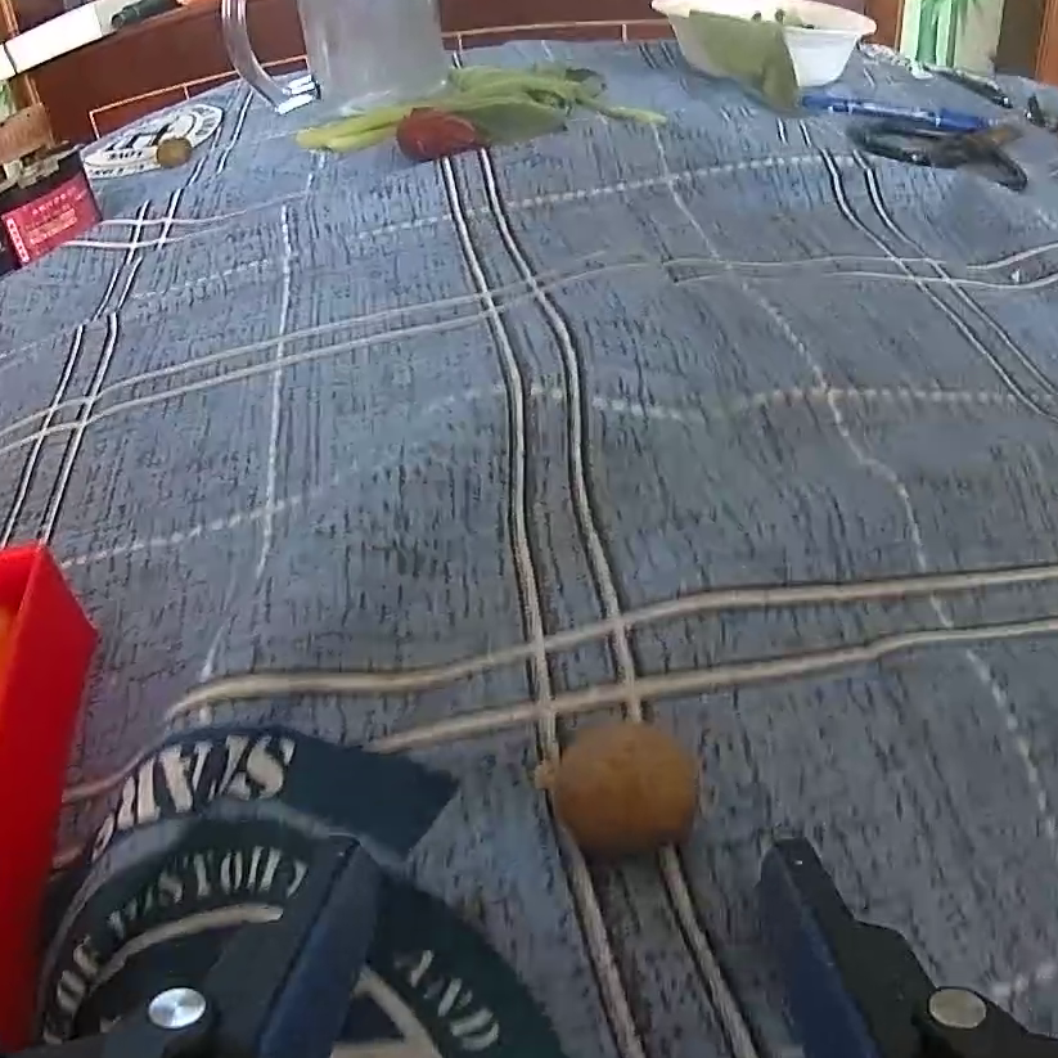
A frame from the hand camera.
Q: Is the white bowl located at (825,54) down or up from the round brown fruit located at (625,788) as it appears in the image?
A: up
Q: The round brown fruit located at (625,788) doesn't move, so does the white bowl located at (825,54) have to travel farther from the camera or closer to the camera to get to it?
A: closer
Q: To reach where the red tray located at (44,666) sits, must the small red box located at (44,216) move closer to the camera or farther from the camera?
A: closer
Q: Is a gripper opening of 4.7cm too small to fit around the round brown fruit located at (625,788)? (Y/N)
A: N
